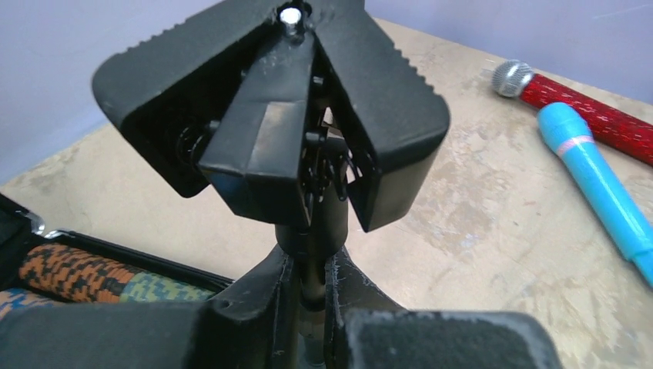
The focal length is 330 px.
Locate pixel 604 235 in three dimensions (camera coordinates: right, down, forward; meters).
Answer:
(0.284, 0.050, 0.341)

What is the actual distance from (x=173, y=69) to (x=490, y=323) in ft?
0.226

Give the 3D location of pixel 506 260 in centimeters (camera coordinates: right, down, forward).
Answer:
(17.2, 7.3, 32.4)

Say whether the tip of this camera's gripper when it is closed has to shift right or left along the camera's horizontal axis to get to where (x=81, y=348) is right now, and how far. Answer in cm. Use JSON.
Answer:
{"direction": "left", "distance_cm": 1.6}

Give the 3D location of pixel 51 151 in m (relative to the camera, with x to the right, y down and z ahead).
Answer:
(-0.366, -0.048, 0.427)

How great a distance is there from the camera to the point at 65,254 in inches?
11.09

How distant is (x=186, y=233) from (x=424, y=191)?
0.866 feet

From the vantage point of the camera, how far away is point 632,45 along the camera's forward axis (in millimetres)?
470

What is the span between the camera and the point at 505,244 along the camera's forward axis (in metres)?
0.335

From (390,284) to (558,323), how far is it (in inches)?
5.86

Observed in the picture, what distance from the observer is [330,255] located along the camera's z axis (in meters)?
0.111

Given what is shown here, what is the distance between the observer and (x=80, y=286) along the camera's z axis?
0.869 ft

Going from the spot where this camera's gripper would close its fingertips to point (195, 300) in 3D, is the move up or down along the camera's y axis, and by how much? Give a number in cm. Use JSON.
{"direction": "down", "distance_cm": 6.3}

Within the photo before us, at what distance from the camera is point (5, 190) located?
384 millimetres

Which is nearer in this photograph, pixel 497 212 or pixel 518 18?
pixel 497 212

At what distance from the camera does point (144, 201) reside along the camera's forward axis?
1.221ft

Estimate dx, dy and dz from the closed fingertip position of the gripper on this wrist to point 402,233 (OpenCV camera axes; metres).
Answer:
(0.081, 0.024, 0.196)

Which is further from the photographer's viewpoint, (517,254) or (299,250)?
(517,254)

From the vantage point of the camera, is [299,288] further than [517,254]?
No

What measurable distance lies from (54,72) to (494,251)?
55.8 cm

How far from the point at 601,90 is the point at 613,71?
0.105ft

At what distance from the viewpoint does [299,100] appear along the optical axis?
0.066m

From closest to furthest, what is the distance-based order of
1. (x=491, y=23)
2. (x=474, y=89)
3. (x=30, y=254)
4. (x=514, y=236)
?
(x=30, y=254), (x=514, y=236), (x=474, y=89), (x=491, y=23)

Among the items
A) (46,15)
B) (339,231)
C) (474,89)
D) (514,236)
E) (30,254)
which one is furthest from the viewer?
(474,89)

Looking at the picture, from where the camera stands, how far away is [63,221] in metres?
0.356

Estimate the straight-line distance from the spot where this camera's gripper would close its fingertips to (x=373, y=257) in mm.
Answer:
191

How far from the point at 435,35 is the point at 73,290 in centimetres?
63.9
